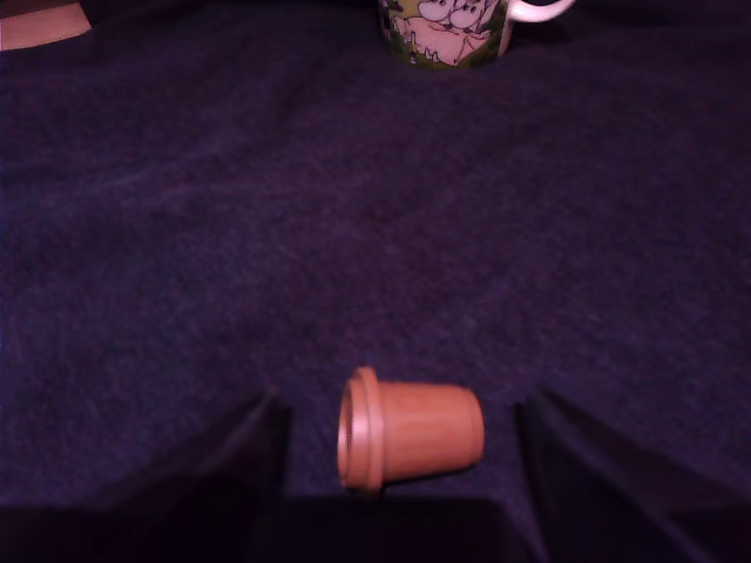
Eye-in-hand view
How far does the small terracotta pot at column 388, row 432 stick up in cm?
2.4

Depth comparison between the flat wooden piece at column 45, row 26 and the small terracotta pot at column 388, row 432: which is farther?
flat wooden piece

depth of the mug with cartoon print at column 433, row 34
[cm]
26.6

